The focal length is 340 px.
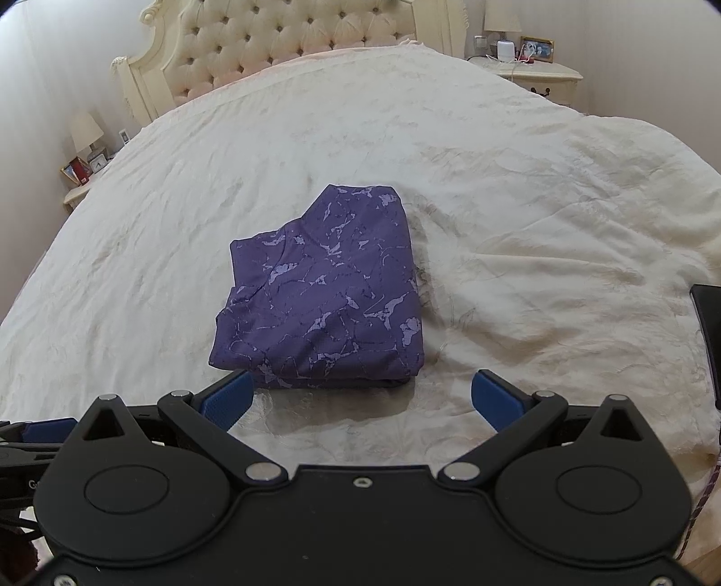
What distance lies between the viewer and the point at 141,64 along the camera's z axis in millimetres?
992

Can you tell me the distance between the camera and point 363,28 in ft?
3.668

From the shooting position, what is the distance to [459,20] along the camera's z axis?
1105 mm

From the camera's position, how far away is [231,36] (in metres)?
1.027

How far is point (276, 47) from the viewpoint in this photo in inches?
44.09

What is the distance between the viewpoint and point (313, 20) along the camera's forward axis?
1.057 m

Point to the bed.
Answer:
(518,180)

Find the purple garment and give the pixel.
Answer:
[322,293]

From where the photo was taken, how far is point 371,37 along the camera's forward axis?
1155 millimetres

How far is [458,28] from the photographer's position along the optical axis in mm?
1138
